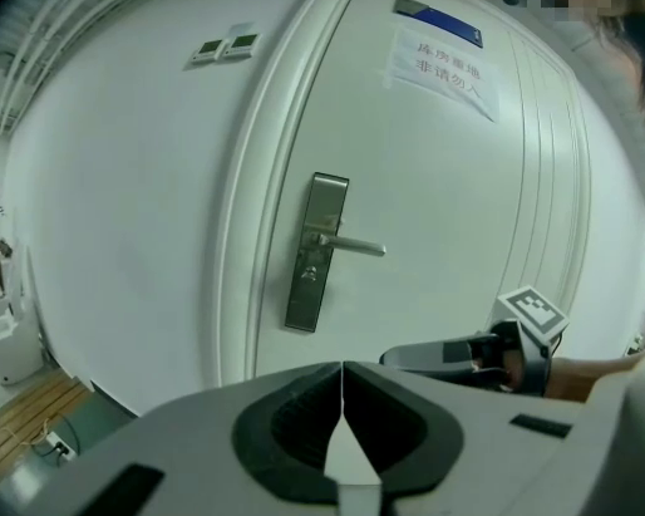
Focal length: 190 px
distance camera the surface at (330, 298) About 39.7 cm.
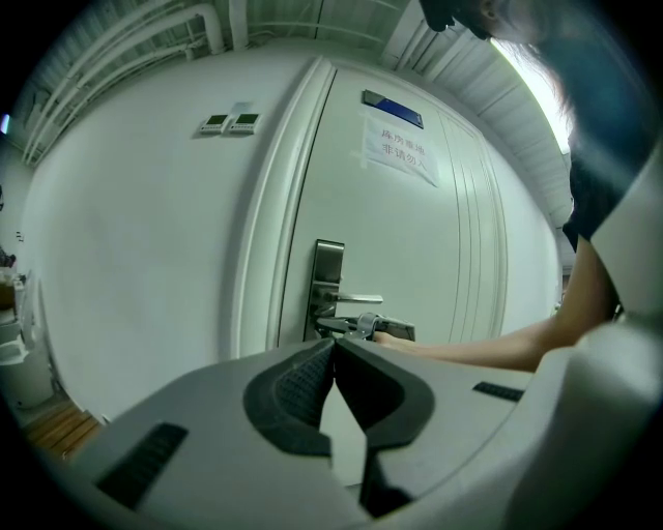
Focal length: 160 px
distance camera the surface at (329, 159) About 39.3 cm.
